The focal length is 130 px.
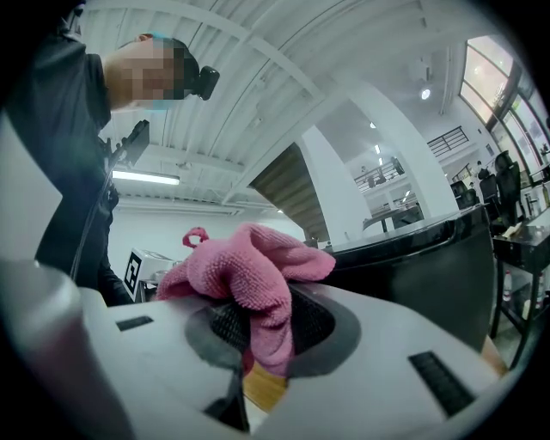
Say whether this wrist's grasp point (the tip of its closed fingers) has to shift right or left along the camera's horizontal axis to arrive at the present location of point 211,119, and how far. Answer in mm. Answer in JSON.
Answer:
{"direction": "left", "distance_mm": 773}

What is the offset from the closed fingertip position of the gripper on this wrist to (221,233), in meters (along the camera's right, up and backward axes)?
(-1.368, -0.391, -3.195)

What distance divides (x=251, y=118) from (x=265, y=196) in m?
1.711

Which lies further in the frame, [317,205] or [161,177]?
[317,205]

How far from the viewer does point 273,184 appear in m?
2.671

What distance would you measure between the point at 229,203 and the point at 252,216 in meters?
1.201

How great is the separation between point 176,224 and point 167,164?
146.2cm

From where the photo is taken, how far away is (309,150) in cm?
153.8

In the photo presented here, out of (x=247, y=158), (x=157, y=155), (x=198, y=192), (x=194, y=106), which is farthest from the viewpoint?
(x=198, y=192)

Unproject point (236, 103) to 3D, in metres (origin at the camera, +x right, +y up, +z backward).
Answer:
(-0.431, 1.354, -1.227)

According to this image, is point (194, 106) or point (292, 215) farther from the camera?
point (292, 215)

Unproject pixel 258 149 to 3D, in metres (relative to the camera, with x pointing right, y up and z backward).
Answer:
(-0.233, 1.076, -1.918)

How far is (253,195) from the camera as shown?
10.633 ft

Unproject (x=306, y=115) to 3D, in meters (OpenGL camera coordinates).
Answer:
(0.404, 1.222, -1.306)

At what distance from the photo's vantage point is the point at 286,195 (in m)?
2.819

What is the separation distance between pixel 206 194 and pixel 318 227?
116.98 inches

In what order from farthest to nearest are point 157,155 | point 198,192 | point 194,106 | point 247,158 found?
point 198,192
point 247,158
point 157,155
point 194,106

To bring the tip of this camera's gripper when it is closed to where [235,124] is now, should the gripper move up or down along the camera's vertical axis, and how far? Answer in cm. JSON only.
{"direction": "up", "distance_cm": 130.9}

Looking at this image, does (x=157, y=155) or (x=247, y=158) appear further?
(x=247, y=158)

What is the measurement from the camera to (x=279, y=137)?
1582 millimetres

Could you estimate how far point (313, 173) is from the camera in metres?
1.470

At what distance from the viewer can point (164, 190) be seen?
2.341m

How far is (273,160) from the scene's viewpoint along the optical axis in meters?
2.156

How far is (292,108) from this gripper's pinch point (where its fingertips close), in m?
1.944

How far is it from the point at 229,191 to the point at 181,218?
1384mm

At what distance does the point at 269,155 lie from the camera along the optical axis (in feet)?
6.161

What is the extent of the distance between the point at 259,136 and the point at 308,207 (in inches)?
72.07
